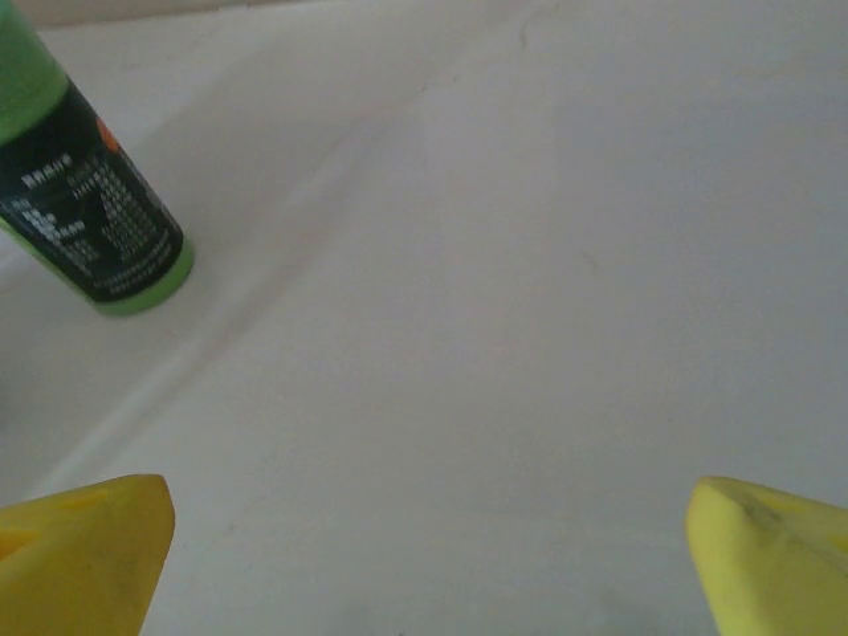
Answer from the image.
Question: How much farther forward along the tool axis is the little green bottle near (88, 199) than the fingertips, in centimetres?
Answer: Looks like 11 cm.

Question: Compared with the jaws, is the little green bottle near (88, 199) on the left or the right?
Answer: Going by the photo, left.

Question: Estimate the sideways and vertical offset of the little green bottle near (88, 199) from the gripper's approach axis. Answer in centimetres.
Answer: Go 12 cm left and 3 cm up.

